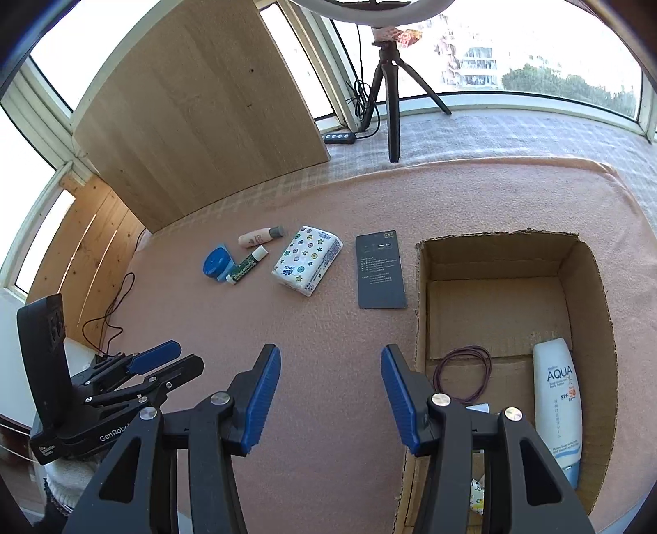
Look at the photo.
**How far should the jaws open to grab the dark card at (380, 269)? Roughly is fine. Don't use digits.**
Five centimetres

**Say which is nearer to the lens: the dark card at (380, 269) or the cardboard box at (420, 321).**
The cardboard box

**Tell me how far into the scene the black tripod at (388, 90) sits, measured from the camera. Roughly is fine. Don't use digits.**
Twenty-eight centimetres

